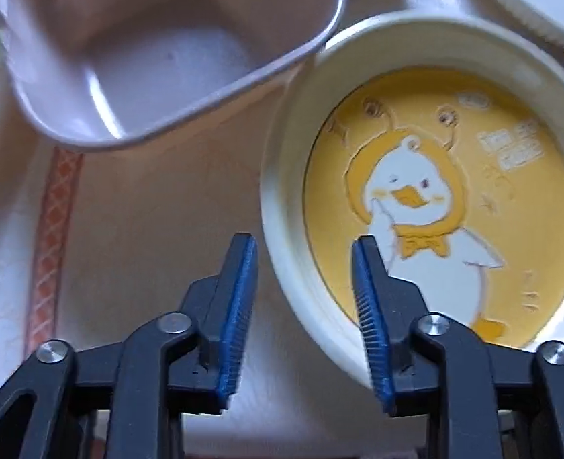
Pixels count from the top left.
Camera-to-spot at x=272, y=177 range? The camera is separated from the spot at x=272, y=177 by 16.7 centimetres.
Between the spot at x=137, y=115 and the spot at x=399, y=392, which is at greater depth? Seen from the camera, of the spot at x=137, y=115 and the spot at x=399, y=392 the further one is the spot at x=137, y=115.
Please report the distance between the lens and the spot at x=166, y=175. The distance from the camera to the spot at x=166, y=175 is 19.5 centimetres.
How much distance separates the camera from the spot at x=299, y=334? From where the picture was taken, the spot at x=299, y=334 is about 18.2 centimetres away.
Check whether the distance from the camera to the spot at x=380, y=410 is below 40 centimetres. Yes.
